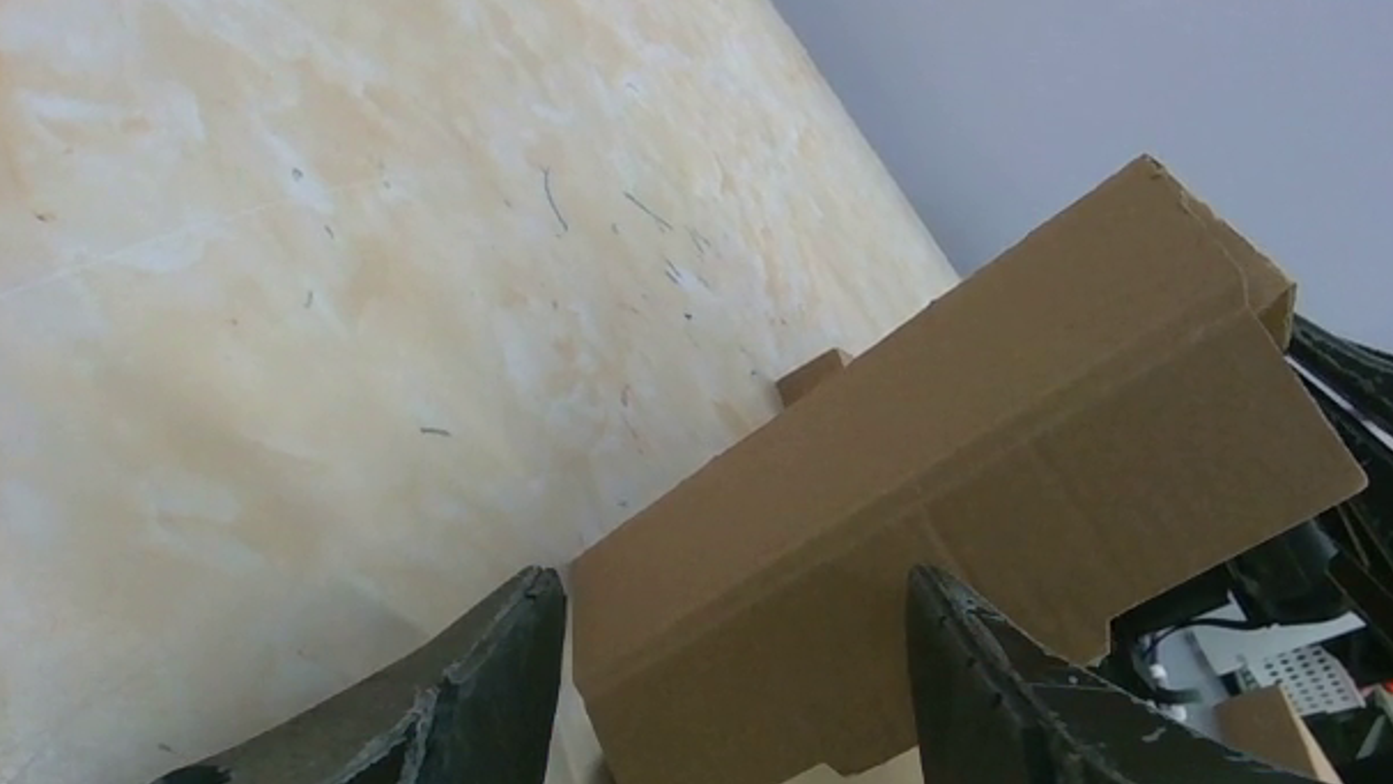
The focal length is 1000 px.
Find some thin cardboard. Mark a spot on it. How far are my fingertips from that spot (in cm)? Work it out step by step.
Where the fingertips would meet: at (731, 587), depth ≈ 14.9 cm
Thin cardboard: at (1070, 440), depth ≈ 14.0 cm
Forward = object depth - fingertip depth = 14.0 - 14.9 = -0.9 cm
Right of the fingertips ≈ 4.8 cm
Down from the fingertips ≈ -2.2 cm
Distance = √(forward² + right² + down²) = √((-0.9)² + 4.8² + (-2.2)²) = 5.4 cm
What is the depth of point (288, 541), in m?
0.15
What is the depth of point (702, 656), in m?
0.16
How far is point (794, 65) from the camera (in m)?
0.59
